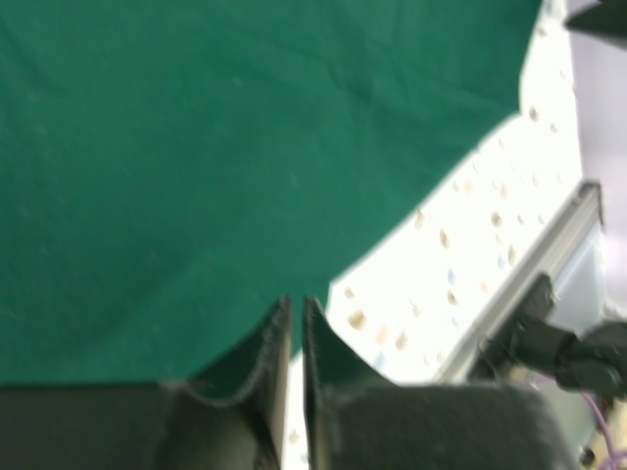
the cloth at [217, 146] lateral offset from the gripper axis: 5.2cm left
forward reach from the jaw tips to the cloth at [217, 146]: 11.1cm
